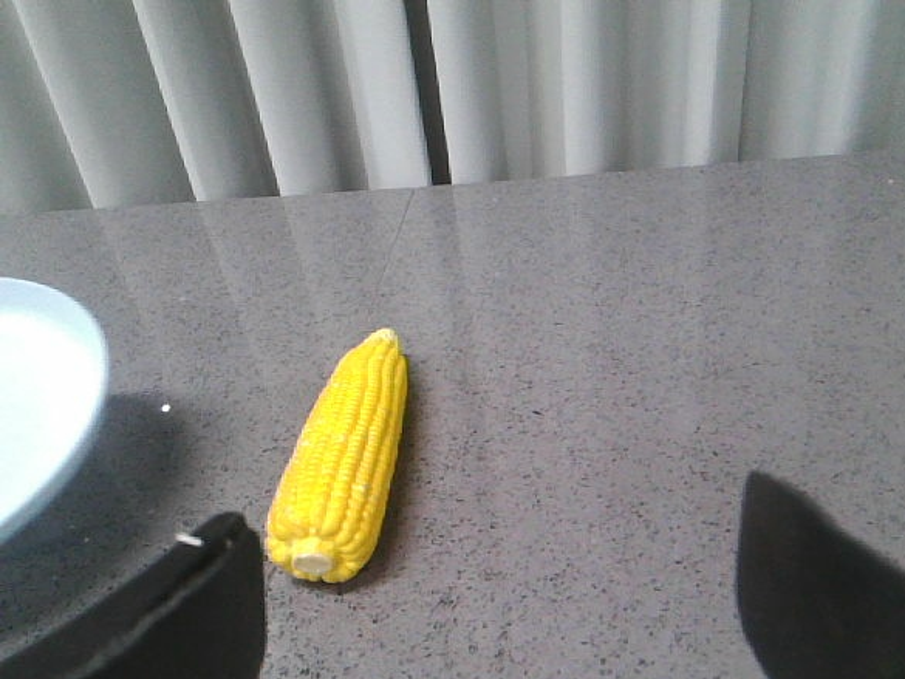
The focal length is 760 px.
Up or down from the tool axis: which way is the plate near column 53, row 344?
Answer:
down
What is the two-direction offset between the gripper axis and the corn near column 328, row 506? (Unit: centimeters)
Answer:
left: 7.4 cm / down: 10.6 cm
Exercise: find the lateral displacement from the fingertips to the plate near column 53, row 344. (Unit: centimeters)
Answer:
left: 24.9 cm
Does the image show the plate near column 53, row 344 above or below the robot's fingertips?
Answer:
above
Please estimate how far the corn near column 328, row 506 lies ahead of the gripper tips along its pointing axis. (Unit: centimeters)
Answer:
18.6 cm
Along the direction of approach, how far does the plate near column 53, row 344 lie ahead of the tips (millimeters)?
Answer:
303 mm
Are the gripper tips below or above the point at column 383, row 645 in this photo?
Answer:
above
